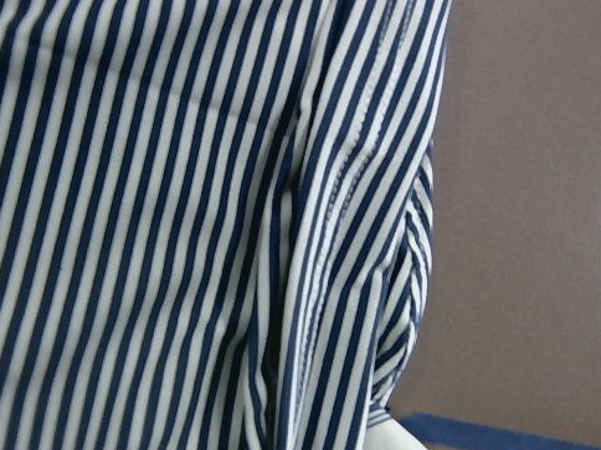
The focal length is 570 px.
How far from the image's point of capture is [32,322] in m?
0.15

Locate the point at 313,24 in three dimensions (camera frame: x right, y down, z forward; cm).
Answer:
(0.4, -6.3, 17.9)

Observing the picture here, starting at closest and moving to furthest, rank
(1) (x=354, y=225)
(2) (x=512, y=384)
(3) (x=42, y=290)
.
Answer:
(3) (x=42, y=290)
(1) (x=354, y=225)
(2) (x=512, y=384)

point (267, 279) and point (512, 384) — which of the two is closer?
point (267, 279)

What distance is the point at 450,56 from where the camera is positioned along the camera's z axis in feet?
0.69

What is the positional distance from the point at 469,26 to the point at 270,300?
0.13m

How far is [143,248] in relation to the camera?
16.6 cm

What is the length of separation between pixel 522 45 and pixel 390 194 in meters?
0.09

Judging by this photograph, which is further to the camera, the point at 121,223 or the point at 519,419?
the point at 519,419

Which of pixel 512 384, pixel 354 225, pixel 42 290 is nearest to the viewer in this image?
pixel 42 290

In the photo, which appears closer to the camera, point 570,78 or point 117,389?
point 117,389

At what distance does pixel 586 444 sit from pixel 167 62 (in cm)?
20.5

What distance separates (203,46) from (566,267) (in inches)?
6.19

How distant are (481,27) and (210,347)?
15.1 cm

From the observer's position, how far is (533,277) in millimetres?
218

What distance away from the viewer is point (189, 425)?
16.7cm

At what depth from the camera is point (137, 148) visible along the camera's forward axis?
0.17m

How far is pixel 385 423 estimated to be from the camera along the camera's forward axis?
18.0 centimetres

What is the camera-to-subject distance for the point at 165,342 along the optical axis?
168mm

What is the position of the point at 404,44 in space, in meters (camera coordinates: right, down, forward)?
(0.033, -0.058, 0.183)

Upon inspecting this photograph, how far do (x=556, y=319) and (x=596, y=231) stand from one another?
3.9 cm

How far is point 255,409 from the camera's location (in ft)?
0.54

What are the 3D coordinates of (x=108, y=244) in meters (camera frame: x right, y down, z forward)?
(-0.055, 0.006, 0.163)
